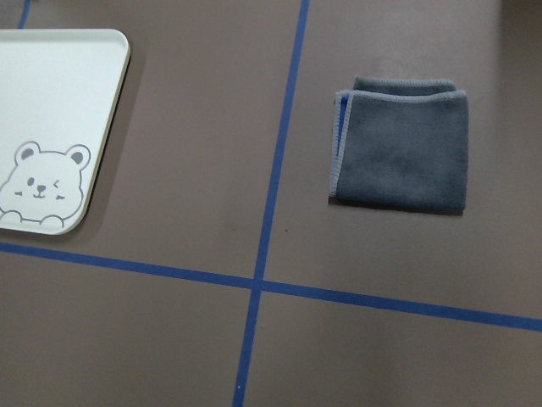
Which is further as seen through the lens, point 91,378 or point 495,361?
point 91,378

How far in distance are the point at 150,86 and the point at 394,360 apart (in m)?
0.401

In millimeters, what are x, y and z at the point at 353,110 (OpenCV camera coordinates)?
(83, -94, 401)

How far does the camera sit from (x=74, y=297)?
413 millimetres

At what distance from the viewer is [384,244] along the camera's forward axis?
0.373m

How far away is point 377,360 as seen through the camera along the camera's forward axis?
34.5 cm

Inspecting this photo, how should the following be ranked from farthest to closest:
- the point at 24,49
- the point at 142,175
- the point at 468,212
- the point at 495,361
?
the point at 24,49
the point at 142,175
the point at 468,212
the point at 495,361

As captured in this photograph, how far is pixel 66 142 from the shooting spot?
1.548ft

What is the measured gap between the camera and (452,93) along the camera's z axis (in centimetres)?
37.7

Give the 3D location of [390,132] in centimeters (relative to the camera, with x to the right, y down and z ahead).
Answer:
(11.9, -6.9, 39.1)

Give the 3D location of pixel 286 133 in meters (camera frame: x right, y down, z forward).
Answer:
(0.016, -0.075, 0.425)

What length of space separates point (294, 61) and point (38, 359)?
421mm

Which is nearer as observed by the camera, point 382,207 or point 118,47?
point 382,207

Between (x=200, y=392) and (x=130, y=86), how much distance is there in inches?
14.01

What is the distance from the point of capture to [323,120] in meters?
0.421

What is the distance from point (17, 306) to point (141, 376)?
0.166 meters

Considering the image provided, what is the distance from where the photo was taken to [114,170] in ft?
1.478

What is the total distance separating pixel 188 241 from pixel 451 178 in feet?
0.875

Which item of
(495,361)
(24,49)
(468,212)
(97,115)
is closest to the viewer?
(495,361)

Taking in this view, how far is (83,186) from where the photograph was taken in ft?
1.472

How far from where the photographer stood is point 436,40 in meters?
0.425

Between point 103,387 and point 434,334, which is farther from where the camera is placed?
point 103,387

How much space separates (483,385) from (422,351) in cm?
5.3
